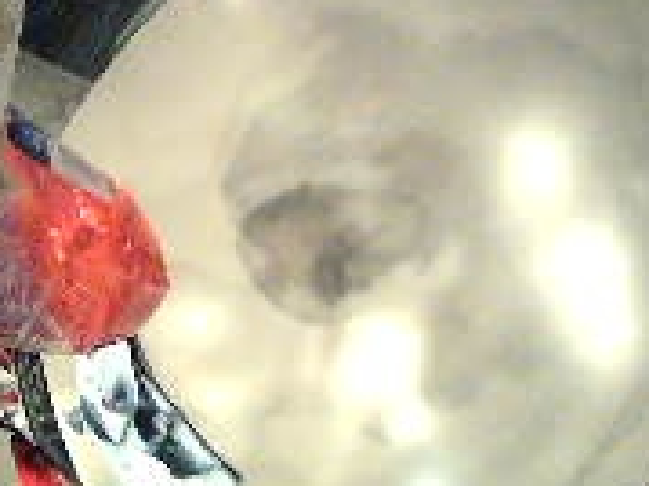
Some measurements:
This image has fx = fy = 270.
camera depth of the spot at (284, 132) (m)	0.234
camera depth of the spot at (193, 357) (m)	0.244
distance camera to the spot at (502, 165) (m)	0.166
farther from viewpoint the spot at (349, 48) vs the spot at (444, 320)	spot at (349, 48)
